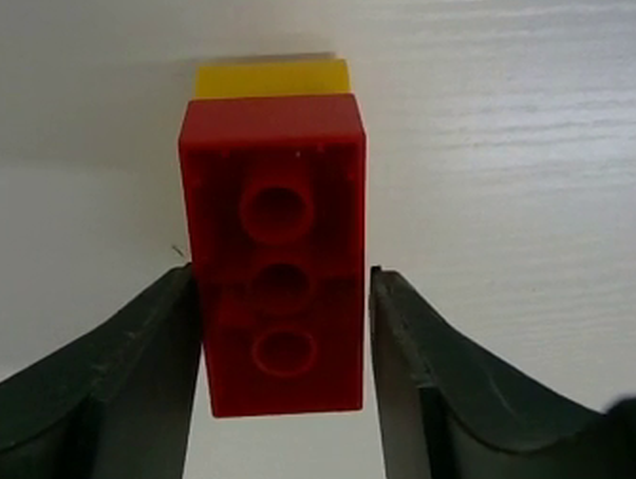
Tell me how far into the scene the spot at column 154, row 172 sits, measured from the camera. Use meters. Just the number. 0.172
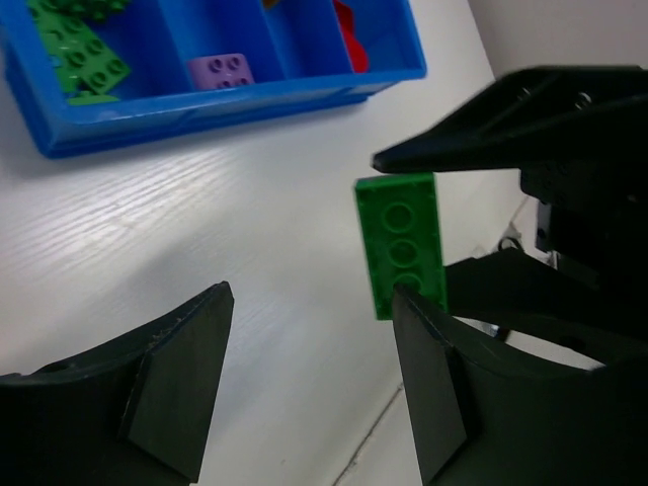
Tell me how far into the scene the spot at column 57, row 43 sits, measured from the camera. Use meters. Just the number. 0.248
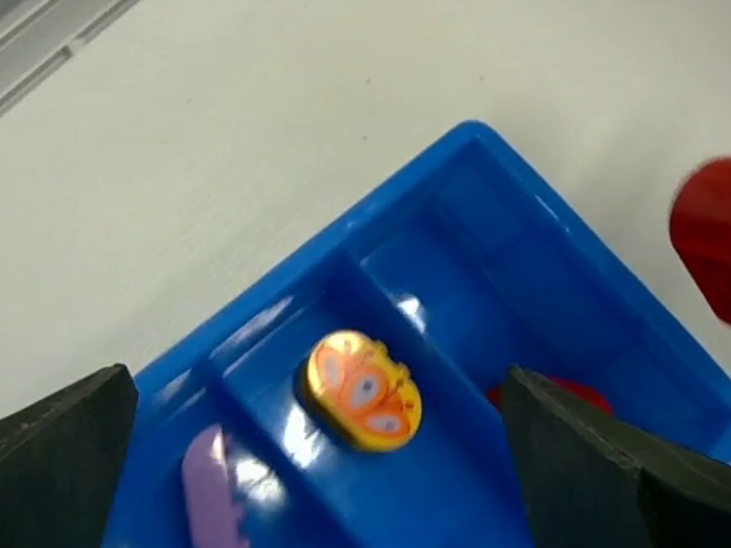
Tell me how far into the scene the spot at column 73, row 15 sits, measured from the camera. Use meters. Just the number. 0.383
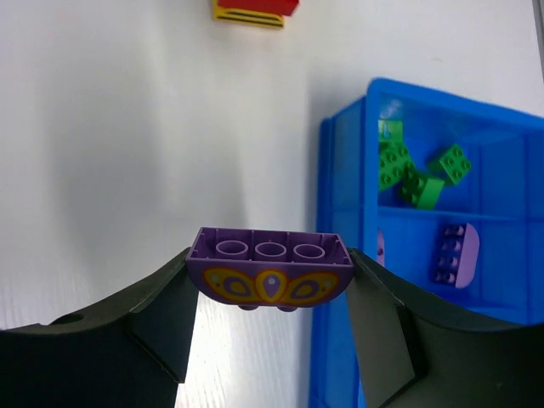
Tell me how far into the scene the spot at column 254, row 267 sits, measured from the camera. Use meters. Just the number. 0.121
